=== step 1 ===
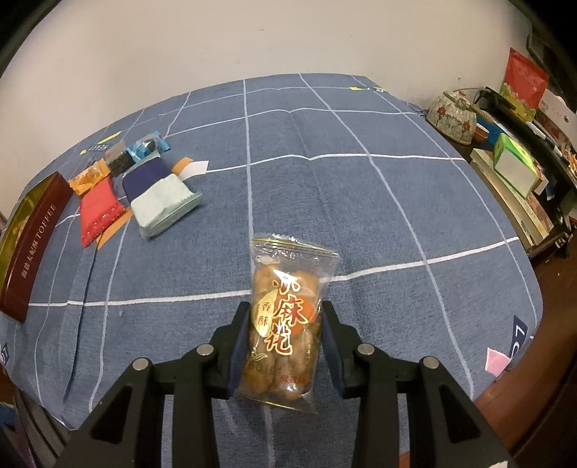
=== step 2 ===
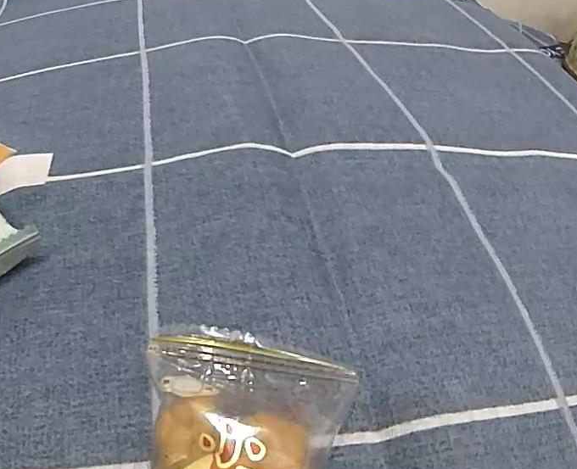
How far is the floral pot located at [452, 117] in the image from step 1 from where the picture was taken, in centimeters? 33.0
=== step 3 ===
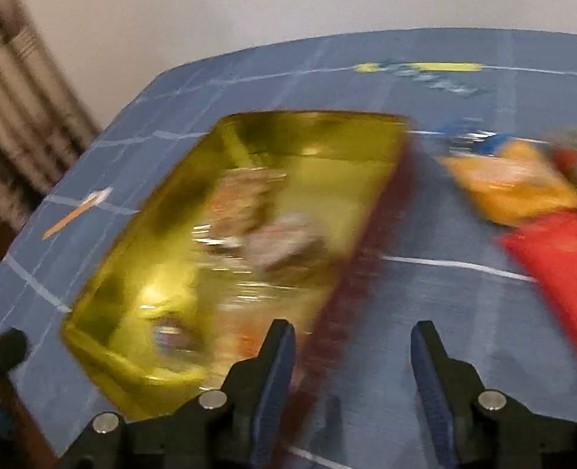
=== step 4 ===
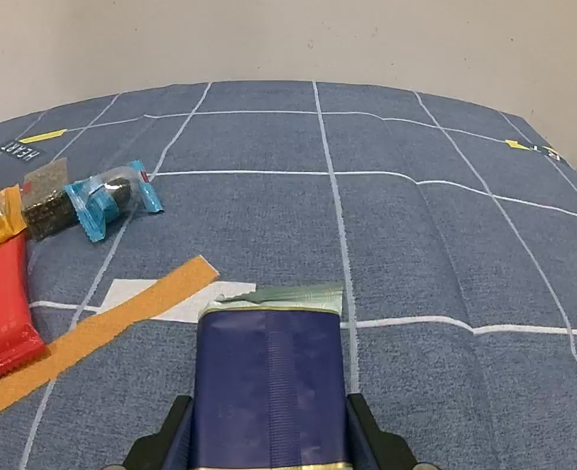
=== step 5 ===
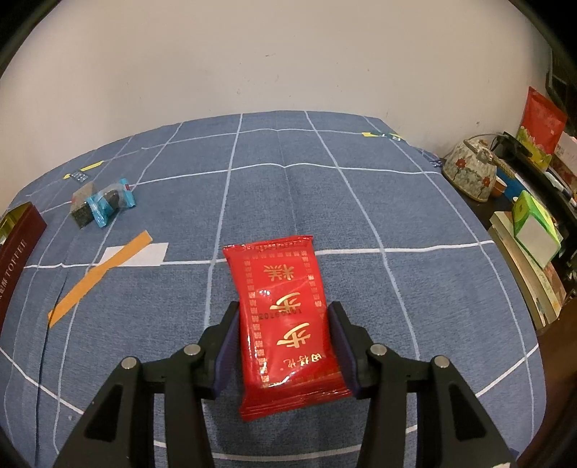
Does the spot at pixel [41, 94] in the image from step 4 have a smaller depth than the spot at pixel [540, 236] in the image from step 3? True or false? False.
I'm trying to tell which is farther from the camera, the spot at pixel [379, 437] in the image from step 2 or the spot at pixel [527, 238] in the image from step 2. spot at pixel [527, 238] in the image from step 2
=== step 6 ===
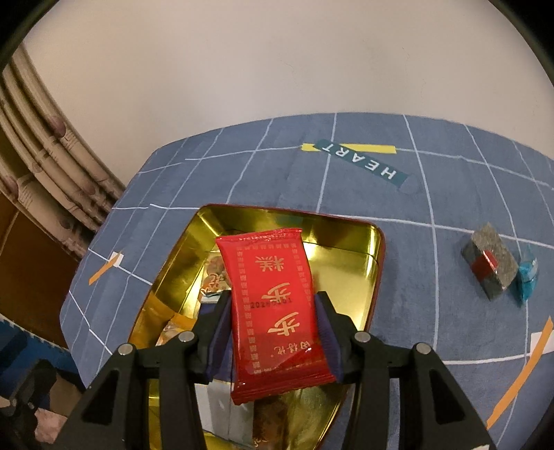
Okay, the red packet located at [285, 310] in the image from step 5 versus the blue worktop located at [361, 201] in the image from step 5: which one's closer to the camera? red packet
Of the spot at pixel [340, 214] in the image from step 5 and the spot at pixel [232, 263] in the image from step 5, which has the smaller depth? spot at pixel [232, 263] in the image from step 5
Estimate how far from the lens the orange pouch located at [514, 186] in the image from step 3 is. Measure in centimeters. 18.9
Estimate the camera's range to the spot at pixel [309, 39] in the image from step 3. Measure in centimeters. 51.4
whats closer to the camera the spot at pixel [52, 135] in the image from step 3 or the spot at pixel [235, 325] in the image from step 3 spot at pixel [235, 325] in the image from step 3
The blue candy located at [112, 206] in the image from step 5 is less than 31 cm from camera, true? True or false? True.
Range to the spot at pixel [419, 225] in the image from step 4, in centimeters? 20.7
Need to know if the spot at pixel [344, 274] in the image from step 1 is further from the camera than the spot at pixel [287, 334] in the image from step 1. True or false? True.
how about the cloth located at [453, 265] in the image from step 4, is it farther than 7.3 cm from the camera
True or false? True.
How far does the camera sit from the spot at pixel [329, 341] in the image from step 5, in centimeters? 10.3
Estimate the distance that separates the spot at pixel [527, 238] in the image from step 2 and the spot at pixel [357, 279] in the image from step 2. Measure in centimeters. 8.0
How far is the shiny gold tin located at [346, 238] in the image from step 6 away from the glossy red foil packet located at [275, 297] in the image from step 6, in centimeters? 8.4
